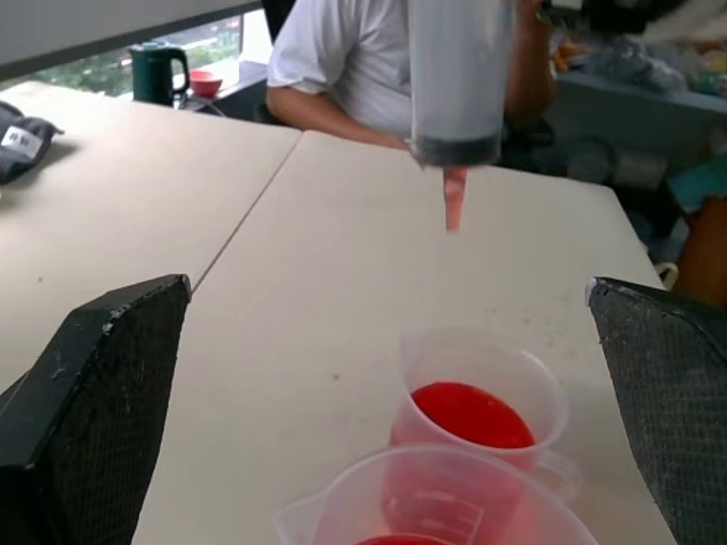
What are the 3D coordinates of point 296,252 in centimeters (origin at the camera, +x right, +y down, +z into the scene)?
(-5.6, -1.7, 48.5)

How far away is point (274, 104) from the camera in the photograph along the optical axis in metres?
1.022

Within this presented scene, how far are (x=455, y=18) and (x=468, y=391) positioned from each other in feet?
0.580

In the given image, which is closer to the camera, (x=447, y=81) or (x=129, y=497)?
(x=129, y=497)

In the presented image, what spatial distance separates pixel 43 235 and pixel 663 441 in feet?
1.577

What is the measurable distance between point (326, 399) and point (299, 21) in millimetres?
786

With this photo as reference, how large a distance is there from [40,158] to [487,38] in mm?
495

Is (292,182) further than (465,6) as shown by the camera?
Yes

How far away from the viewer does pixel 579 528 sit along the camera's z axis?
19.6 centimetres

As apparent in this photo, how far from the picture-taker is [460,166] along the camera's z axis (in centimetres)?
24.8

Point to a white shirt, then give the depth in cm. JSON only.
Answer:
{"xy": [340, 31], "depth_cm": 94.5}

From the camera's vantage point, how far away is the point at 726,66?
1401mm

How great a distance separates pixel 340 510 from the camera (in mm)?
196

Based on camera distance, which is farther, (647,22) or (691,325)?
(647,22)

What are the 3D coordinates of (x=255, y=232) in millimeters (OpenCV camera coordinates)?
(-94, -35, 502)

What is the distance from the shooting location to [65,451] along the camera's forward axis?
0.059 m

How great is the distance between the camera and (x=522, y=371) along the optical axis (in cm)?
28.7

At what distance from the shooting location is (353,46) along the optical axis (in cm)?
97.6

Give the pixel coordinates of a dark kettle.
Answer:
(164, 66)
